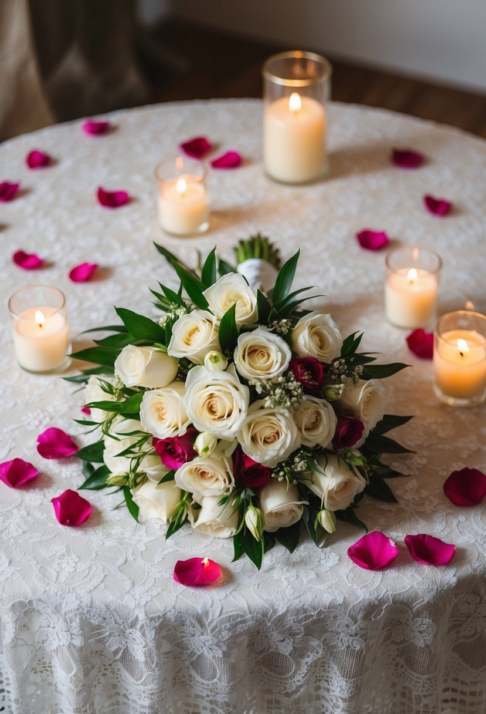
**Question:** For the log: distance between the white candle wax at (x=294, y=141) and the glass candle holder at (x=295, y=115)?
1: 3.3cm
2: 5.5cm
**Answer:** 1

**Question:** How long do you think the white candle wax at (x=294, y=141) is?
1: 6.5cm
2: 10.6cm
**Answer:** 2

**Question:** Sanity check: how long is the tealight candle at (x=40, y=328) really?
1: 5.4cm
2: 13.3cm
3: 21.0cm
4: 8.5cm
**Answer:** 4

